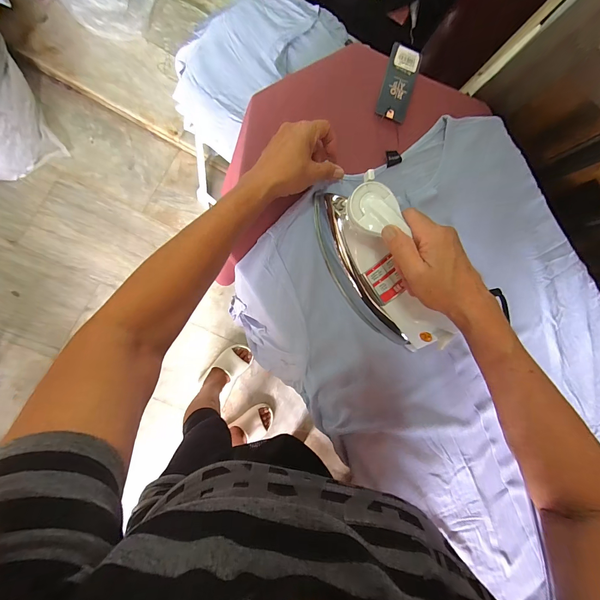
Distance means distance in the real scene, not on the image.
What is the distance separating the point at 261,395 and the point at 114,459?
1.06 m

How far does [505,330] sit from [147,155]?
1352mm

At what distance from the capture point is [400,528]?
21.2 cm

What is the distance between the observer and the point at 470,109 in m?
0.45

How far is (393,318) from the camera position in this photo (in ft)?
1.25

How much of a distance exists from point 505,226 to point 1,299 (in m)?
1.46

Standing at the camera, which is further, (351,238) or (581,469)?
(351,238)

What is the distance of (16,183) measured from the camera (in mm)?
1060

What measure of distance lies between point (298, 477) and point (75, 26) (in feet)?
5.48

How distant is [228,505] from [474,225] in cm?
46.5

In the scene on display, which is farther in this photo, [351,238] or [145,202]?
[145,202]

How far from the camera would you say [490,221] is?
45.1 centimetres

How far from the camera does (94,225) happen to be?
1.06m

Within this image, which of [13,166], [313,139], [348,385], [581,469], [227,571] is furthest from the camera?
[13,166]

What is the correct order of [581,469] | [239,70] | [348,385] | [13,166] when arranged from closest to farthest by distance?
[581,469] → [348,385] → [239,70] → [13,166]

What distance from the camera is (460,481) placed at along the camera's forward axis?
1.413 ft

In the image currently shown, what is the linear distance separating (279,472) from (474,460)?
0.33 metres

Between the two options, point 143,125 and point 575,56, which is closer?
point 575,56

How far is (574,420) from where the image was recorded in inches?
10.52

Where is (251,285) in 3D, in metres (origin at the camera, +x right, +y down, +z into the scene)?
(-0.066, -0.020, 0.408)

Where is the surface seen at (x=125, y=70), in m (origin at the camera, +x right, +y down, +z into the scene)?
(-0.626, -0.821, 1.088)

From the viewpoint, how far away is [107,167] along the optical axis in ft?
3.71

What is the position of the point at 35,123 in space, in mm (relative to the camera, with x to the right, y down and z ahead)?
(-916, -611, 1053)
